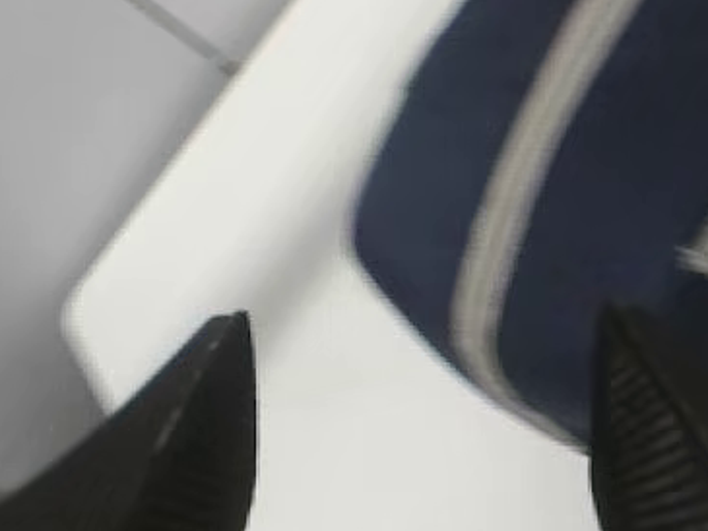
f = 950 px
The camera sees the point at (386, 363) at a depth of 550 millimeters.
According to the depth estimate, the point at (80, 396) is 889 millimeters from the camera.
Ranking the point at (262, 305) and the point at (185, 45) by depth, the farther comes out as the point at (185, 45).
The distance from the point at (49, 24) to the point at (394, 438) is 444 millimeters.
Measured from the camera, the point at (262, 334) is 642 millimeters away.
